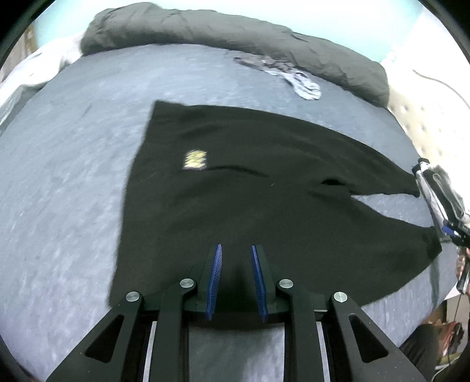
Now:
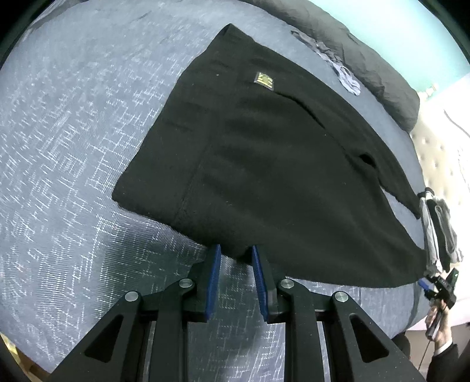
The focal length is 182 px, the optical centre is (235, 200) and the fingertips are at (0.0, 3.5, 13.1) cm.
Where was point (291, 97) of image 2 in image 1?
[224, 166]
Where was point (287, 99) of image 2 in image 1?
[221, 169]
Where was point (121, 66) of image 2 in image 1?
[80, 189]
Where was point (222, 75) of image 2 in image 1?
[157, 173]
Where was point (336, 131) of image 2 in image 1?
[285, 172]
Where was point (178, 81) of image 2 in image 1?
[124, 195]
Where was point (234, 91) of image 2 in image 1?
[169, 189]
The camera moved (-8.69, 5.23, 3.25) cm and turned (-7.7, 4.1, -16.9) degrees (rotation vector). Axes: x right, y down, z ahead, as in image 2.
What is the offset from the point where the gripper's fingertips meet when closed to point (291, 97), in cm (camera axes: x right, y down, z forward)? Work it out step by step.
Match in image 1: (224, 166)
Lens distortion: too large to triangulate
Depth by eye ~ 21.0 cm
Right of the camera ~ 7.5 cm
Down from the camera ~ -14.1 cm
Offset = (right, down, depth) - fingertips = (7.5, -14.1, 21.0) - (0.0, 3.5, 13.1) = (7.5, -17.6, 7.9) cm
If I closed now, would that point be between the fingertips? no
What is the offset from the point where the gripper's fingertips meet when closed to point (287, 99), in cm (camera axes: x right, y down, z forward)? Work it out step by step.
Match in image 1: (221, 169)
Lens distortion: too large to triangulate
Depth by eye ~ 20.4 cm
Right of the camera ~ 6.8 cm
Down from the camera ~ -13.3 cm
Offset = (right, down, depth) - fingertips = (6.8, -13.3, 20.4) - (0.0, 3.5, 13.1) = (6.8, -16.8, 7.3) cm
If I closed now, would that point be between the fingertips? no
